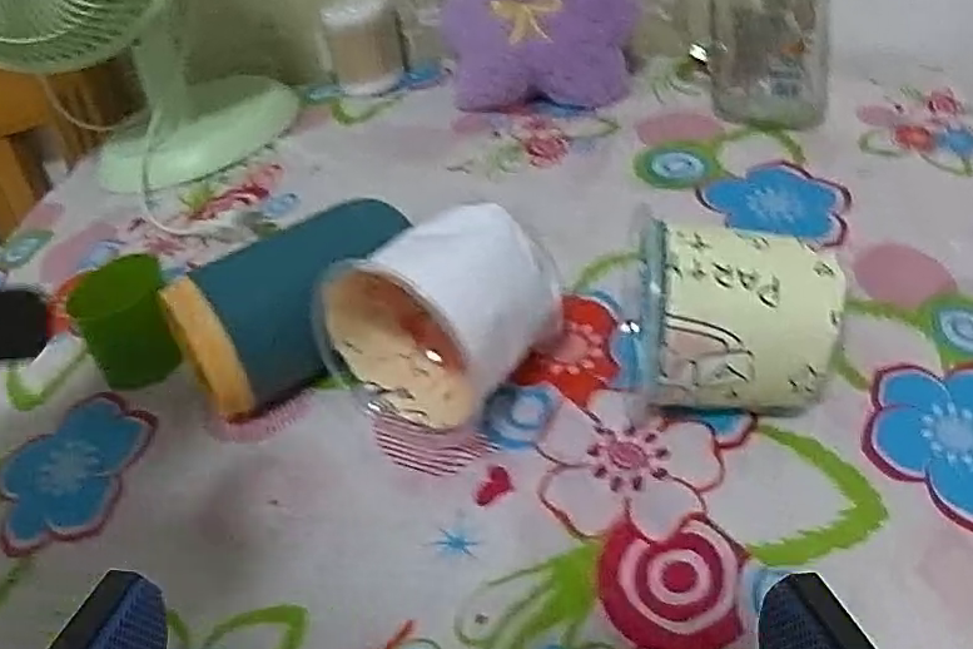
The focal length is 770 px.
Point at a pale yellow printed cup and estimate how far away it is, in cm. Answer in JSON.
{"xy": [744, 313], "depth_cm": 24.0}
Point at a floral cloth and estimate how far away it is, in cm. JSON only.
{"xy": [944, 439], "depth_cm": 25.0}
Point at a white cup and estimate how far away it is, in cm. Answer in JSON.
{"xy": [450, 313], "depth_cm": 25.2}
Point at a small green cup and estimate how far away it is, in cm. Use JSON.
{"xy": [127, 320], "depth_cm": 33.1}
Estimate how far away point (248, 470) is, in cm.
29.9
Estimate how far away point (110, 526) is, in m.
0.286
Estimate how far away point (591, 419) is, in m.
0.289
